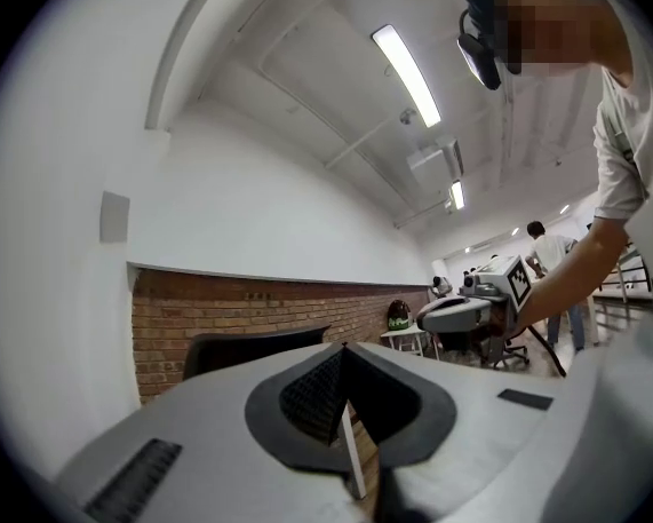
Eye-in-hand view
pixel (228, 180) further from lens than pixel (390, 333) No
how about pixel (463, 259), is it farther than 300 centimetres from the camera Yes
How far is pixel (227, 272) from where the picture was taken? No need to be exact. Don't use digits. One hundred nine centimetres
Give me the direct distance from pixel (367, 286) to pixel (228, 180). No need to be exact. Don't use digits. Two hundred four centimetres
